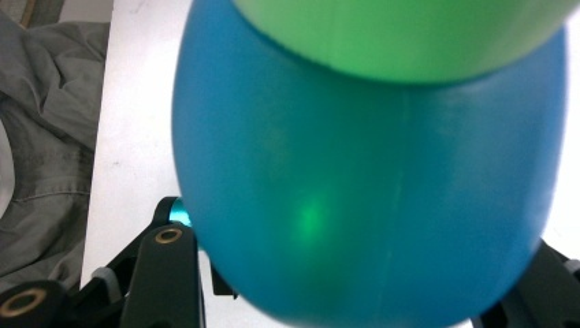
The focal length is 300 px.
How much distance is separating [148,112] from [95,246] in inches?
4.02

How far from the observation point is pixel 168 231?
77 mm

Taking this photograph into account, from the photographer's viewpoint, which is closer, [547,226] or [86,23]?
[547,226]

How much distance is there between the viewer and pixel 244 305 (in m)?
0.172

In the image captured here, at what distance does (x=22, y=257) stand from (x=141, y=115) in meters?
0.145

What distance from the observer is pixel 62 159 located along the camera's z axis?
279 mm

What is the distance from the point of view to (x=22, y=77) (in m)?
0.259

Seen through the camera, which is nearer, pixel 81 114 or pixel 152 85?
pixel 152 85

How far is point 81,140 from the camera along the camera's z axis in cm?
29.2

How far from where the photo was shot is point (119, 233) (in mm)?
191

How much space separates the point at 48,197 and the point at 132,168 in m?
0.119

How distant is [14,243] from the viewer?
0.761ft

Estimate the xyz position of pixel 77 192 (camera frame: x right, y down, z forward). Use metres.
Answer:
(-0.195, 0.025, 0.272)

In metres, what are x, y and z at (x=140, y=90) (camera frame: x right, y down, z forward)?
(-0.119, -0.059, 0.237)

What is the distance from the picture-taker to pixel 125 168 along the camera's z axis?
20.9 cm

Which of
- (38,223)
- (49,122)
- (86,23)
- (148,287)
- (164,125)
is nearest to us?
(148,287)

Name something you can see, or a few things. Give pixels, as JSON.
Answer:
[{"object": "blue bottle", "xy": [370, 205]}]
